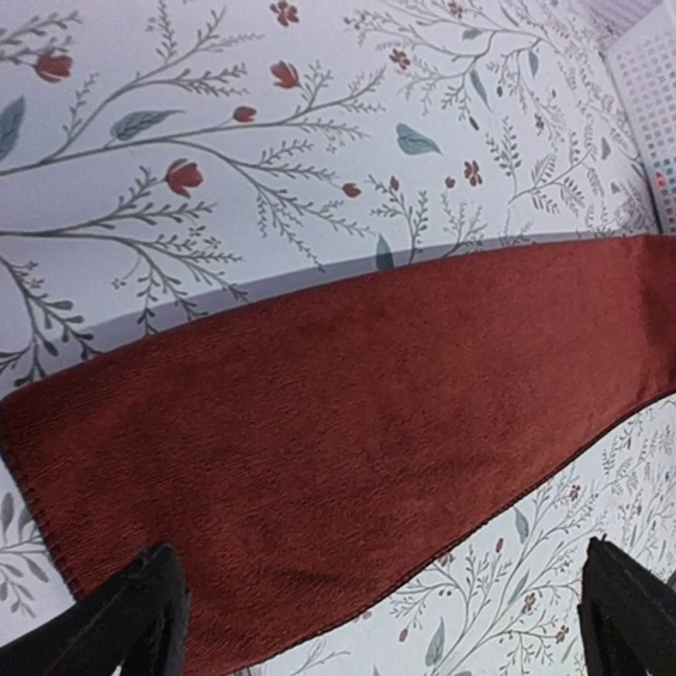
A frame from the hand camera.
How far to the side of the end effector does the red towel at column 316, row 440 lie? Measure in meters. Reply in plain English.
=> 0.027m left.
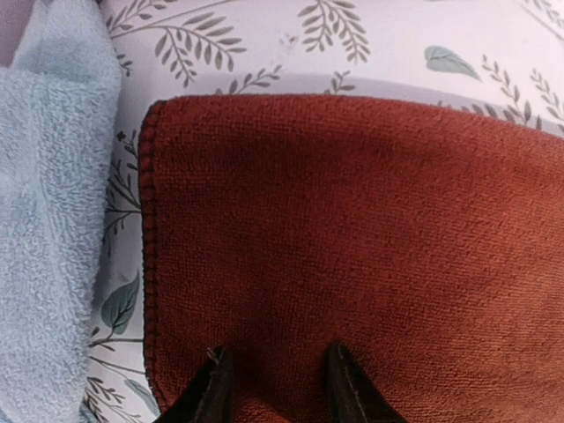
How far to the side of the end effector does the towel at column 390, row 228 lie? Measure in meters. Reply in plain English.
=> 0.033m right.
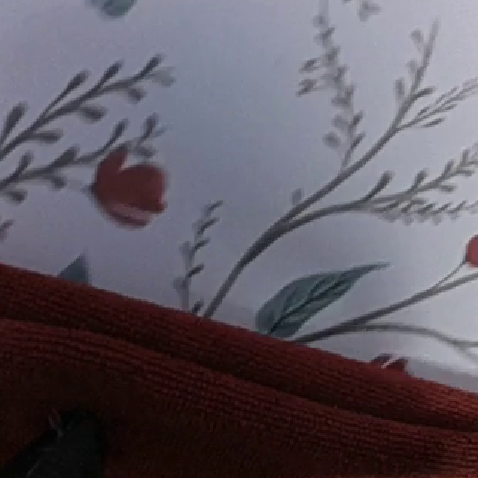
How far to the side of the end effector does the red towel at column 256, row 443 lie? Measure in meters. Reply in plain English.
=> 0.008m left.
